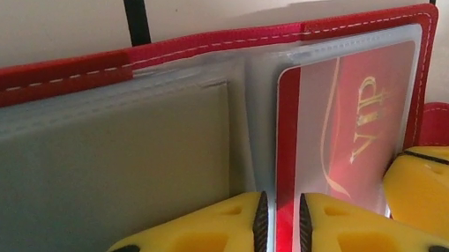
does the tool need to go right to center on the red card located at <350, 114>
Yes.
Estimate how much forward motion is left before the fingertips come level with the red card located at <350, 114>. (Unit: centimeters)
1.9 cm.
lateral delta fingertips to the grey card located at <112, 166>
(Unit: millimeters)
35 mm left.
